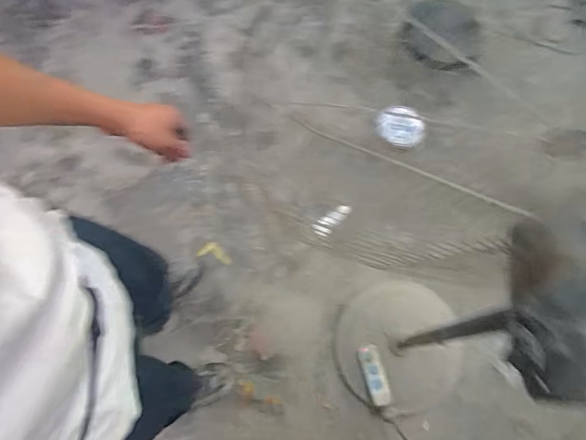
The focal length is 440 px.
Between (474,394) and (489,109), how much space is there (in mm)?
1054

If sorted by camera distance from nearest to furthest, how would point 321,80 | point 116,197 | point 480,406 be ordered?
point 480,406 < point 116,197 < point 321,80

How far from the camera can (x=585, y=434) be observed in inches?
51.37

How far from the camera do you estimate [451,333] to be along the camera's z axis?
2.845 ft

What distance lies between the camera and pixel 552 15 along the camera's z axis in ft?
5.758

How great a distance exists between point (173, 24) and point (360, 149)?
0.896m

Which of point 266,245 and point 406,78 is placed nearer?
point 266,245

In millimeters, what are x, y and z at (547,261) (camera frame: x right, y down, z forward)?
(252, 41, 415)

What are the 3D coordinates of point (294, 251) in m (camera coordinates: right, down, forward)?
(0.007, 0.111, 1.538)

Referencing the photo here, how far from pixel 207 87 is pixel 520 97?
1.201 meters

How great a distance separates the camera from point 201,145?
1629 mm

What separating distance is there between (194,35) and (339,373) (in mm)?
1386

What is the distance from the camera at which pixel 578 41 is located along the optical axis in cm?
169.3

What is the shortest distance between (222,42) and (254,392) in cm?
129.5

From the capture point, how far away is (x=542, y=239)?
419mm

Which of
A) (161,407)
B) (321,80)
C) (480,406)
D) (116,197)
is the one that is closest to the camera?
(161,407)

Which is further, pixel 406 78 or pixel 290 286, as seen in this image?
pixel 406 78

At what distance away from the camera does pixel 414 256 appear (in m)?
1.472

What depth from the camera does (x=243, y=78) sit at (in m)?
1.723

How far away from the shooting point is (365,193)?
158.9cm

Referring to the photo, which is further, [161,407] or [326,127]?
[326,127]

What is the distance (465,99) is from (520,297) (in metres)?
1.426

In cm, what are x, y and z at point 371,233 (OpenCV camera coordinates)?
(27.7, 4.6, 153.1)
